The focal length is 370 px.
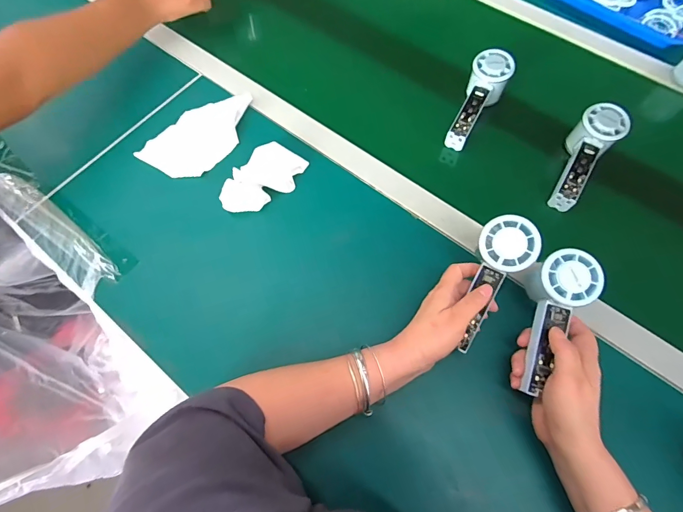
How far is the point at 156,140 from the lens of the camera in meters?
0.561

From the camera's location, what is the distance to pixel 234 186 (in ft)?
1.690

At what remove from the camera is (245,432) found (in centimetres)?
32.0

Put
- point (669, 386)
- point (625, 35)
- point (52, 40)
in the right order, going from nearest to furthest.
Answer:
point (669, 386), point (52, 40), point (625, 35)

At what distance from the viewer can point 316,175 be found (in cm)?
53.3

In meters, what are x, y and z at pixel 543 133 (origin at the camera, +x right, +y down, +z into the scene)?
(0.313, -0.190, 0.577)

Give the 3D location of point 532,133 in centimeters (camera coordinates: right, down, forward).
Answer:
(29.6, -19.0, 57.5)

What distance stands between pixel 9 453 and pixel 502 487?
78.4 centimetres

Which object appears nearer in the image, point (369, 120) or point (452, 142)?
point (452, 142)

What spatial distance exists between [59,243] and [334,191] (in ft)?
1.235

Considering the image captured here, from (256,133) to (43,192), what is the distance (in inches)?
12.34

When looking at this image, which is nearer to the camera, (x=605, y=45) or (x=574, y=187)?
(x=574, y=187)

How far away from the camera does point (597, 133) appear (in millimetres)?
504

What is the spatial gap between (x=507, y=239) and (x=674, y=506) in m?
0.320

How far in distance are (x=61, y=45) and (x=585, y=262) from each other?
27.25 inches

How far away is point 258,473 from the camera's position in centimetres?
28.2

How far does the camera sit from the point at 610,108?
0.506 metres

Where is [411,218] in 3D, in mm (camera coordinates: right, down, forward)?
(94, -51, 505)

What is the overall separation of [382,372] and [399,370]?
0.018 m

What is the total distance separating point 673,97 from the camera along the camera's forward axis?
0.626 m

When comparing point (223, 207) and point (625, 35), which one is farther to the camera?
point (625, 35)

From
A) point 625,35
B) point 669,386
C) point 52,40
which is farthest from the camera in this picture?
point 625,35

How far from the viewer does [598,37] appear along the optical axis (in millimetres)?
643
